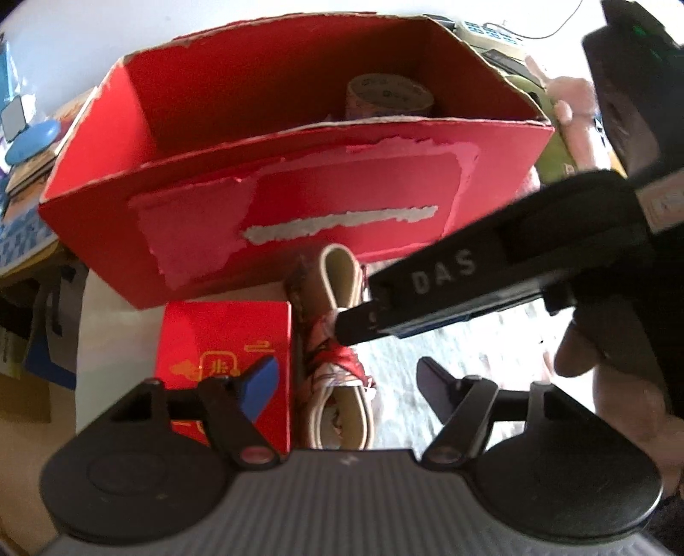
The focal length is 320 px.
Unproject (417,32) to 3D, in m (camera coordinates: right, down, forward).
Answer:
(0.064, -0.245, 0.234)

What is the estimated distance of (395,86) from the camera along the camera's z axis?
28.6cm

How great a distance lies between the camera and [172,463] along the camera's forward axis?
0.050m

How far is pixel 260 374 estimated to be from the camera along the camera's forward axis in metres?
0.120

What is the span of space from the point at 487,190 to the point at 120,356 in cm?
29.3

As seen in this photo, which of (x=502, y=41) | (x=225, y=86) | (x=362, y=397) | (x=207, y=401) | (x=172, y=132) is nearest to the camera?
(x=207, y=401)

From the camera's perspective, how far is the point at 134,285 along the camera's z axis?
0.179 m

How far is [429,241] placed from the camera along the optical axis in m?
0.234

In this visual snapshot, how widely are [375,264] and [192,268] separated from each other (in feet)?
0.437

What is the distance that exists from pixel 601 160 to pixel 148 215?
0.364m

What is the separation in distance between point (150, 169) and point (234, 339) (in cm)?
10.0

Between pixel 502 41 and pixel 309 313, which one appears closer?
pixel 309 313

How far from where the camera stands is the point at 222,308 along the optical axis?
6.84 inches

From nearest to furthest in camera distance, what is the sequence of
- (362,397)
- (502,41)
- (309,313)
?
(362,397) < (309,313) < (502,41)

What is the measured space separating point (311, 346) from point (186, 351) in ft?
0.239

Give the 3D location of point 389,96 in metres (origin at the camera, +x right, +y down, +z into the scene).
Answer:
(0.040, -0.201, 0.299)

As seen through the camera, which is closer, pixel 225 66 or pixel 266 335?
pixel 266 335

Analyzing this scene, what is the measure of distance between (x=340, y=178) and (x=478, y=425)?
124 millimetres

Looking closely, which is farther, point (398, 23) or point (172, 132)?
point (172, 132)

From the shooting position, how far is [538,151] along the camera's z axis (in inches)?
6.43

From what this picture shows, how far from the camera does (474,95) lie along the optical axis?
207 mm

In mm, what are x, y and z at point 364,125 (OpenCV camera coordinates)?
(5, -67, 124)

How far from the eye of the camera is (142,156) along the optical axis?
0.236 metres
